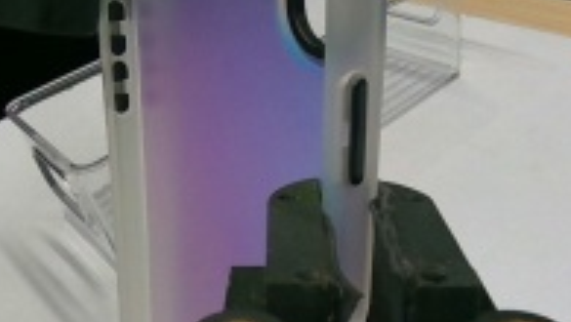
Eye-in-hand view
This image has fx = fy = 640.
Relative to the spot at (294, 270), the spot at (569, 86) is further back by 304 mm.
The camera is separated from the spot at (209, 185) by 136 mm.
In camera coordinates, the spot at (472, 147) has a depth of 350 mm.
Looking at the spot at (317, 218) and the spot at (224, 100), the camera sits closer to the spot at (317, 218).
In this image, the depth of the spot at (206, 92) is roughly 126 mm.
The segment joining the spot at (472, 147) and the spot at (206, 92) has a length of 253 mm.
